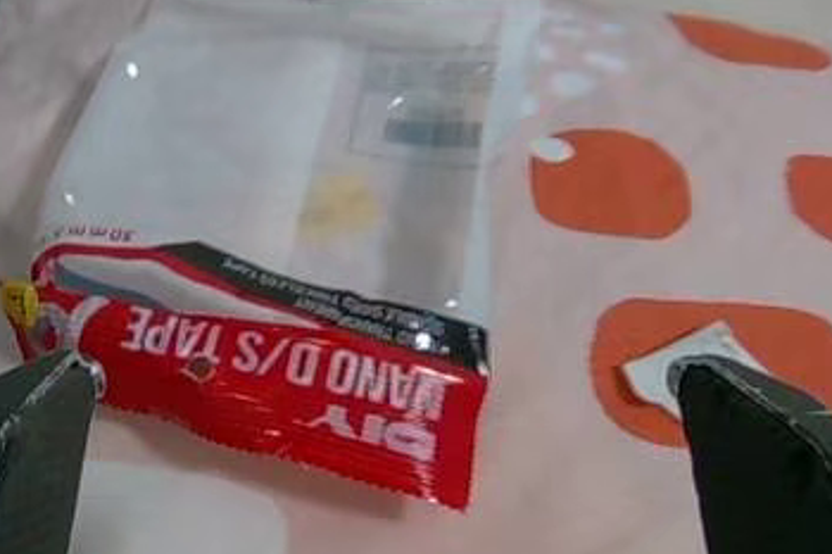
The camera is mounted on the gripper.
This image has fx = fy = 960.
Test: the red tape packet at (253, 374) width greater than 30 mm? yes
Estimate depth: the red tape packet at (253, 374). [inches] about 9.0 in
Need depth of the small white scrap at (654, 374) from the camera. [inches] about 10.2 in
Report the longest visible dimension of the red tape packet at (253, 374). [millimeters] about 123 mm
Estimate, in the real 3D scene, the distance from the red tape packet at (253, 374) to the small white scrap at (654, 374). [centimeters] about 11.2 cm
